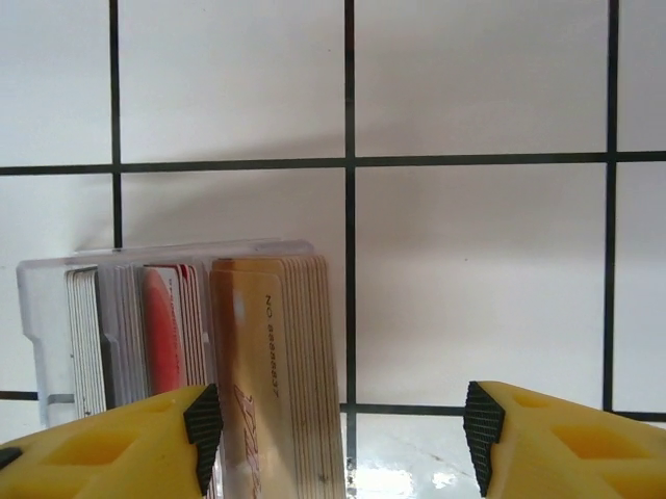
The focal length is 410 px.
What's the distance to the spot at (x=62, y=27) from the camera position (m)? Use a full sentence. The camera is separated from the spot at (x=62, y=27) by 0.174 m.
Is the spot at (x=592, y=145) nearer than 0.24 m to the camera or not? yes
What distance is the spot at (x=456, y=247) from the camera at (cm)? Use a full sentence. The distance from the camera to the spot at (x=456, y=247) is 16.2 cm.
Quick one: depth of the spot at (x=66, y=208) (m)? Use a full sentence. Along the camera's viewing axis, the spot at (x=66, y=208) is 0.177 m out.
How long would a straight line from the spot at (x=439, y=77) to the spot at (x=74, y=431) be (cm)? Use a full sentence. The real-world distance between the spot at (x=439, y=77) and the spot at (x=74, y=431) is approximately 16.0 cm.
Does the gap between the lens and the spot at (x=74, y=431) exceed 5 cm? yes
